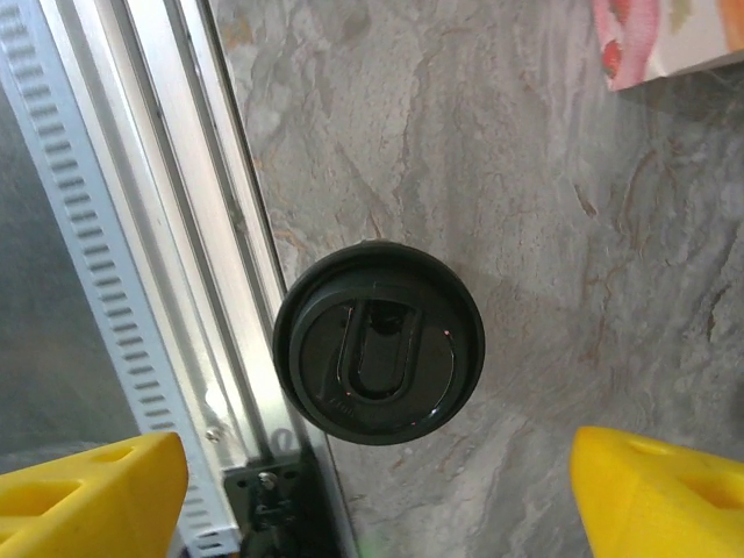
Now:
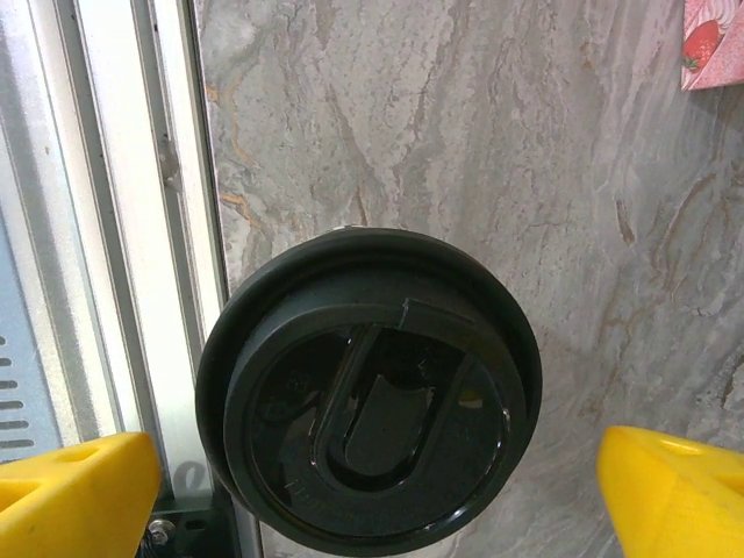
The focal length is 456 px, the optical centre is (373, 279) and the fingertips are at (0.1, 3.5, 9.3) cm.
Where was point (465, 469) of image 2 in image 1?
[436, 381]
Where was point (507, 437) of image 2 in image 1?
[456, 357]
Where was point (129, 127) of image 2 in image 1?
[207, 196]
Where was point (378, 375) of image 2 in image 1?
[369, 328]
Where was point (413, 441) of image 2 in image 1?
[398, 365]
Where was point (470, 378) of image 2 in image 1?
[423, 323]
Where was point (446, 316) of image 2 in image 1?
[398, 289]
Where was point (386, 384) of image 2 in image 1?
[374, 333]
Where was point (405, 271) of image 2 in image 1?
[378, 267]
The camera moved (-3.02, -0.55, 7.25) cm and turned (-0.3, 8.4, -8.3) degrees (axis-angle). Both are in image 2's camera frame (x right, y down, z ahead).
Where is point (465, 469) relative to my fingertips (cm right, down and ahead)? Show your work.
Match in image 1: (436, 381)
Lens distortion: small
With the camera's turn undone = (436, 381) rotated by (0.3, -8.4, 8.3) degrees = (354, 381)
Parallax in x = 354 - 465 = -111 px
Pixels from centre = 354 - 373 = -19 px
Depth = (focal length * move right - pixels from centre * move ahead) / parallax = (456 * (-3.02) - (-19) * 7.25) / (-111) = (-1377.12 - (-137.75)) / (-111) = -1239.37 / (-111) = 11.2 cm
Right of the camera = (x - centre x) * depth / focal length = (465 - 373) * 11.2 / 456 = 2.3 cm
Down from the camera = (y - centre y) * depth / focal length = (469 - 279) * 11.2 / 456 = 4.7 cm
From the fingertips = (right, down, depth) - fingertips = (2.3, 4.7, 11.2) - (0.1, 3.5, 9.3) = (2.2, 1.2, 1.9) cm
If I closed now, would that point be between the fingertips? no
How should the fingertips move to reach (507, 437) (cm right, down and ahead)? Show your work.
Match in image 1: (456, 357)
Lens distortion: small
With the camera's turn undone = (456, 357) rotated by (0.3, -8.4, 8.3) degrees = (377, 360)
Parallax in x = 377 - 507 = -130 px
Pixels from centre = 377 - 373 = 4 px
Depth = (focal length * move right - pixels from centre * move ahead) / parallax = (456 * (-3.02) - 4 * 7.25) / (-130) = (-1377.12 - 29) / (-130) = -1406.12 / (-130) = 10.8 cm
Right of the camera = (x - centre x) * depth / focal length = (507 - 373) * 10.8 / 456 = 3.2 cm
Down from the camera = (y - centre y) * depth / focal length = (437 - 279) * 10.8 / 456 = 3.7 cm
From the fingertips = (right, down, depth) - fingertips = (3.2, 3.7, 10.8) - (0.1, 3.5, 9.3) = (3.1, 0.2, 1.5) cm
If I closed now, would that point be between the fingertips? maybe
